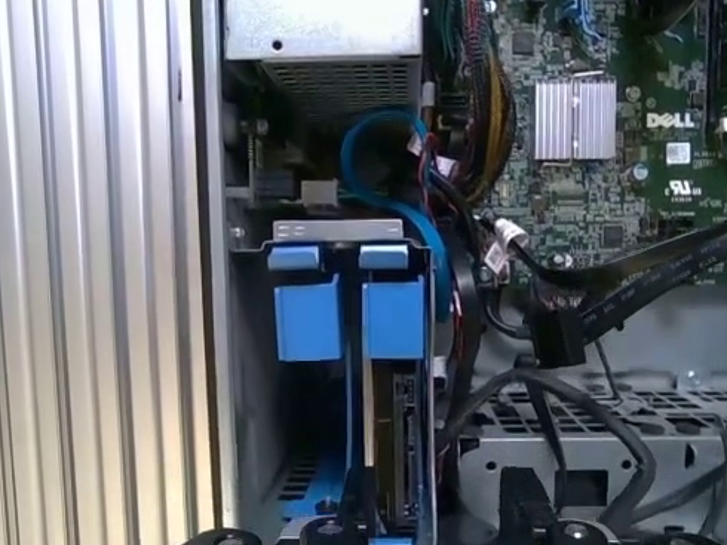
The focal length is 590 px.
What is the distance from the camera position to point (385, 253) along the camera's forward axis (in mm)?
194

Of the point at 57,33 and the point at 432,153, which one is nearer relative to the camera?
the point at 432,153

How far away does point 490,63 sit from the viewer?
0.251 metres

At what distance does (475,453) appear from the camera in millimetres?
257

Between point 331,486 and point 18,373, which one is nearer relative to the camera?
point 331,486

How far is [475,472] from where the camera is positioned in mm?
258

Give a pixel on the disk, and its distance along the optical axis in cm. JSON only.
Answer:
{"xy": [399, 450], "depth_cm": 20.7}

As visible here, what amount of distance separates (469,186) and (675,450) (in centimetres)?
15.1

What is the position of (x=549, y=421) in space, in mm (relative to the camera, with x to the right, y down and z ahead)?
(82, 66, 252)

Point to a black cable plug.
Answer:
(558,334)

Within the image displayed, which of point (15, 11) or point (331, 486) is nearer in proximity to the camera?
point (331, 486)

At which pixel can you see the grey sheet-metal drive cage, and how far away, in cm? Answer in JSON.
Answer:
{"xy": [333, 230], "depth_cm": 20.0}

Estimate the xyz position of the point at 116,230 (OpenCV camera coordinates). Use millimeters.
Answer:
(-149, -25, 363)

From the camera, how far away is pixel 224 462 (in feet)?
0.637

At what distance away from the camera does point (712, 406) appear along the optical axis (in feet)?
0.982

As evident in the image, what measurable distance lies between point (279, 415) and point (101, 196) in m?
0.184

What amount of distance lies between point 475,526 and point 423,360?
0.277 ft

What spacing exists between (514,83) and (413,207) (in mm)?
121

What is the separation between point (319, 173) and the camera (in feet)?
0.886

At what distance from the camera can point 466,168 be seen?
270mm
